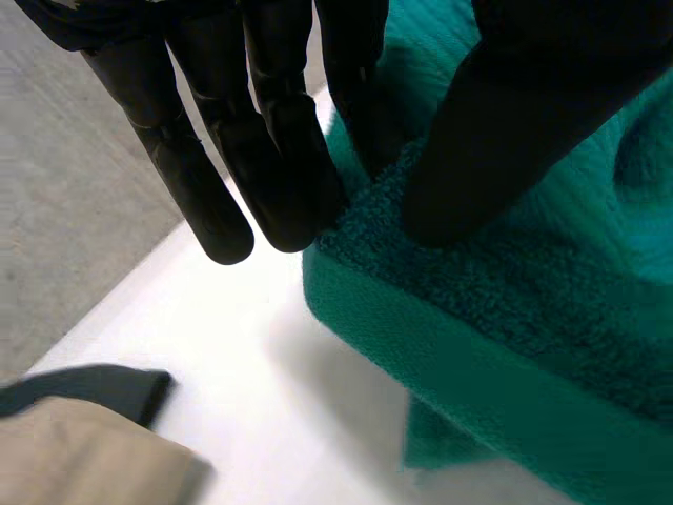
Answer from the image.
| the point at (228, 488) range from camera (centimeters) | 16.2 |
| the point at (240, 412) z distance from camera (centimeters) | 19.2 |
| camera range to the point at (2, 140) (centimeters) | 50.5 |
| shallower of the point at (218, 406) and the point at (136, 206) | point at (218, 406) |
